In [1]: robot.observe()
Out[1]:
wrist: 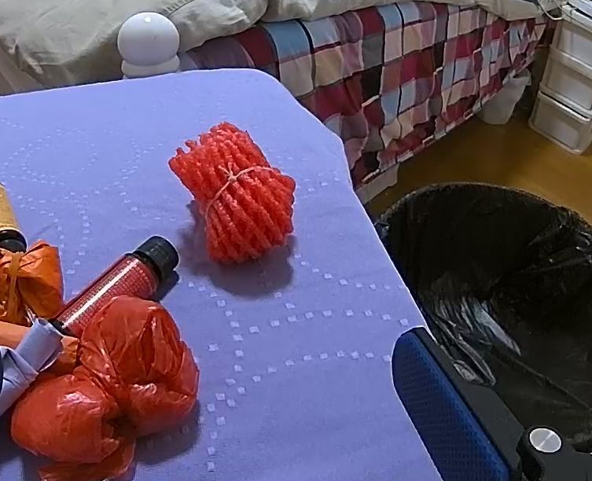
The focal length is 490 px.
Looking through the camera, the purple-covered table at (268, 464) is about 0.170 metres away.
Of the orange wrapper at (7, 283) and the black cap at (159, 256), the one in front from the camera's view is the orange wrapper.
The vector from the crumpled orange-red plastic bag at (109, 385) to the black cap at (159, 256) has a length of 0.079 metres.
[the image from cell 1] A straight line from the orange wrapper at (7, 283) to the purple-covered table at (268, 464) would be 0.133 metres long.
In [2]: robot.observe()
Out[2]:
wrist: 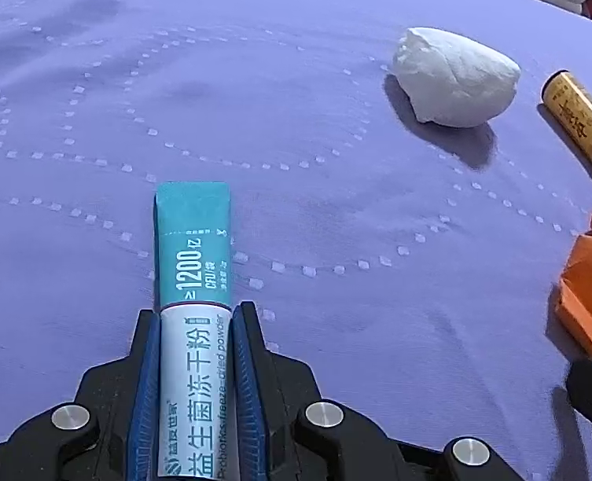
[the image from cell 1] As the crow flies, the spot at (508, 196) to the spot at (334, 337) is 0.312 metres.
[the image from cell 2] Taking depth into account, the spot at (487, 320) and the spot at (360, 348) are 0.047 metres apart.
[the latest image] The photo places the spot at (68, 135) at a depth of 0.160 metres.
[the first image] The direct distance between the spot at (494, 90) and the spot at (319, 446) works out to 1.416 metres.
